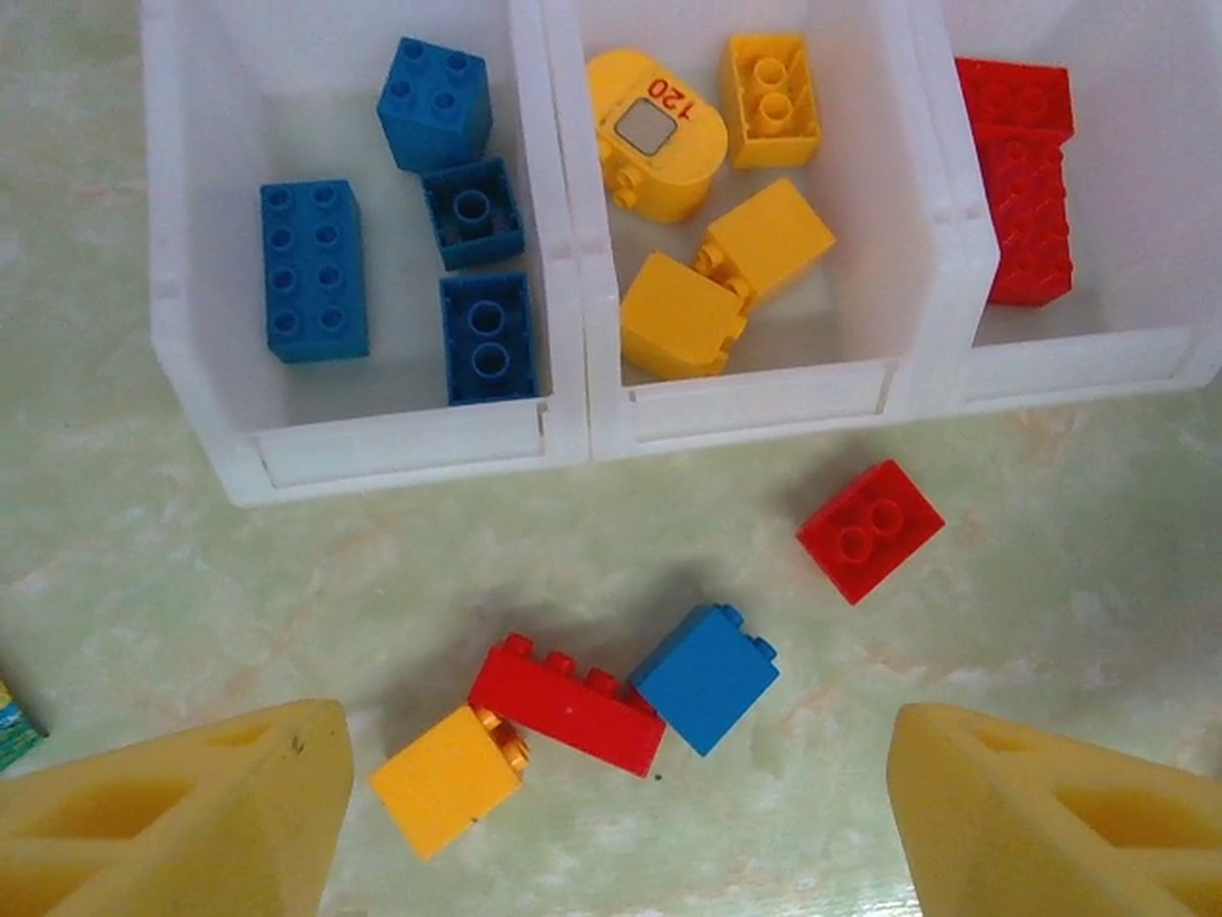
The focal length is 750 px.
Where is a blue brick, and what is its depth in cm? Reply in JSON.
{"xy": [707, 675], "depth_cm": 25.0}
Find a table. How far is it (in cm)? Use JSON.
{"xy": [191, 612], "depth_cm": 26.9}
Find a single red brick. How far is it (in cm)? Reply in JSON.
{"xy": [869, 530], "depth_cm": 27.5}
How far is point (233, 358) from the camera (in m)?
0.238
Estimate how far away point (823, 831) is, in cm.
27.4
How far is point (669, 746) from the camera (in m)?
0.275
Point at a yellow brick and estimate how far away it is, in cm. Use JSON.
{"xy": [445, 774], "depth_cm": 23.7}
